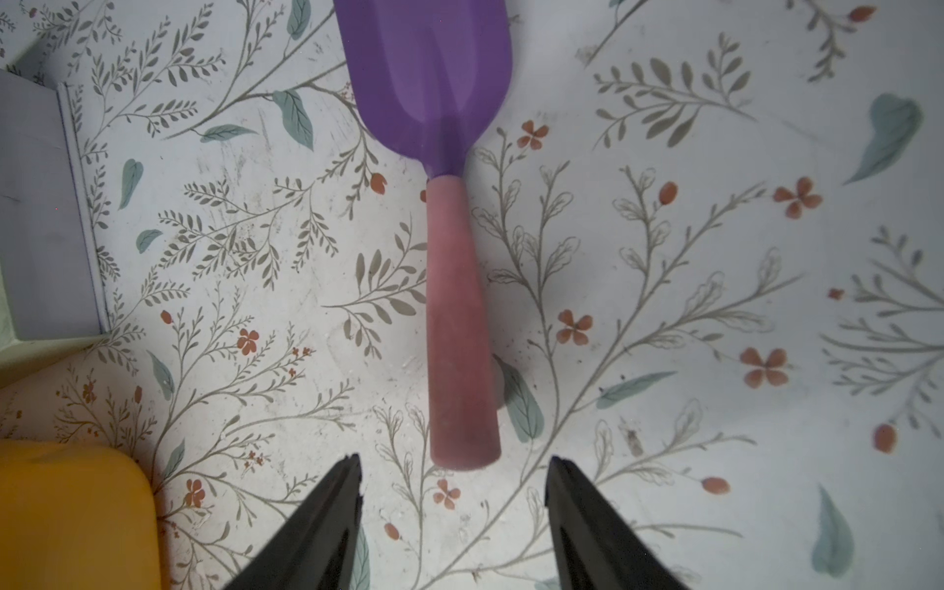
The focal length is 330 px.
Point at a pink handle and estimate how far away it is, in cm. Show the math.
Position in the image: (463, 408)
Edges: (427, 323), (487, 321)
Apparent size = √((487 - 427)² + (323 - 321)²) = 60 px
Actual size ≈ 2.2 cm
Depth = focal length · actual size / apparent size = 330 · 2.2 / 60 = 12.1 cm
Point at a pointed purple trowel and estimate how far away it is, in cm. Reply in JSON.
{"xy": [427, 52], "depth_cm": 14.2}
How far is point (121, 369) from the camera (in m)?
0.210
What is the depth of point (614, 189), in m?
0.128
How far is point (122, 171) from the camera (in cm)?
21.4
